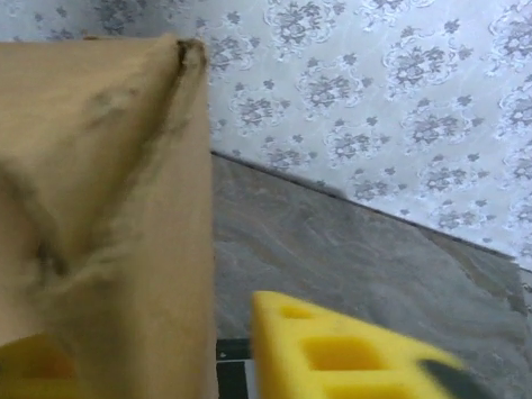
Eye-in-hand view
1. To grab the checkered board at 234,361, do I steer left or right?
right
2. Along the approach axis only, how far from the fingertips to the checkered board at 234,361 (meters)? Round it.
about 0.21 m
